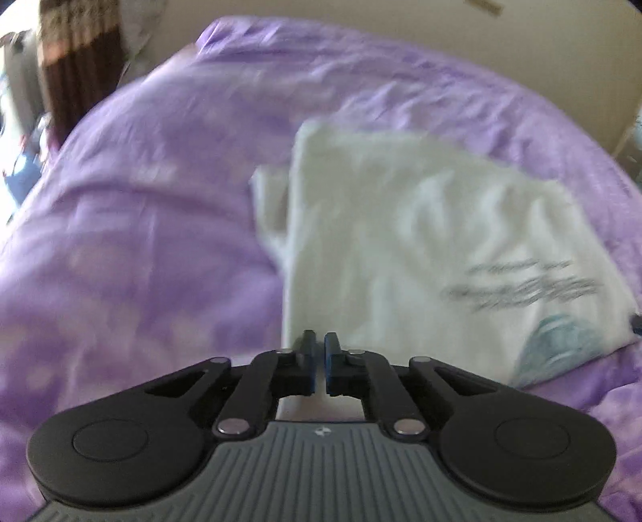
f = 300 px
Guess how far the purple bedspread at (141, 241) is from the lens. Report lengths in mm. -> 184
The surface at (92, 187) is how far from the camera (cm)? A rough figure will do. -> 20
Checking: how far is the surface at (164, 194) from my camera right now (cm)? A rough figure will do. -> 22
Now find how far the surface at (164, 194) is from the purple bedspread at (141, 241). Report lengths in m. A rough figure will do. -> 0.06
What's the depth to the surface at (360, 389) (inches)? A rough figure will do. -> 4
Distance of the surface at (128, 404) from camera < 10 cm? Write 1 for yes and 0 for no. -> 1
